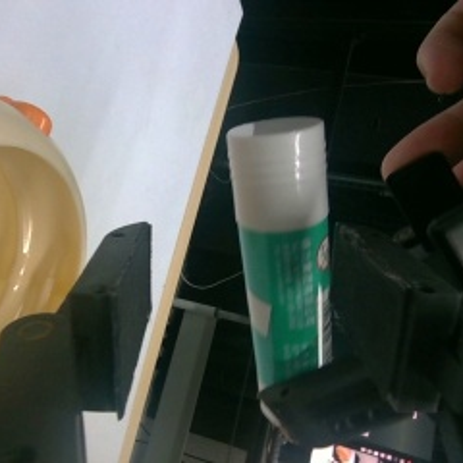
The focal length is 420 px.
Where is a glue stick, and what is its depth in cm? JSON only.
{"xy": [276, 147], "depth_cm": 11.5}
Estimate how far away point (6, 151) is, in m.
0.133
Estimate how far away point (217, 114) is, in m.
0.631
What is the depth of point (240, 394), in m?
1.801
